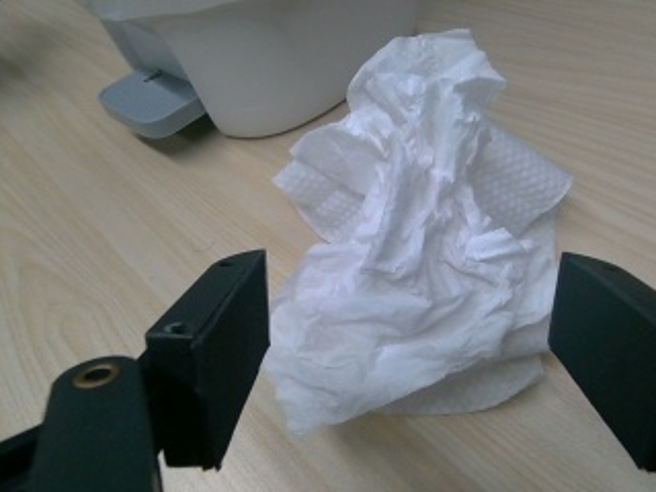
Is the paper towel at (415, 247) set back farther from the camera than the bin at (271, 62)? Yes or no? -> no
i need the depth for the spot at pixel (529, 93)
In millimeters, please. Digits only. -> 243
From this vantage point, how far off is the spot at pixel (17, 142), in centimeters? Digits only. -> 32.2
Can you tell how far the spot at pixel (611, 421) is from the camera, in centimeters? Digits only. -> 7.5
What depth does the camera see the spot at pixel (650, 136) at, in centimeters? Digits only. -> 20.3
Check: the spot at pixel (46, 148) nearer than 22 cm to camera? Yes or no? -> no
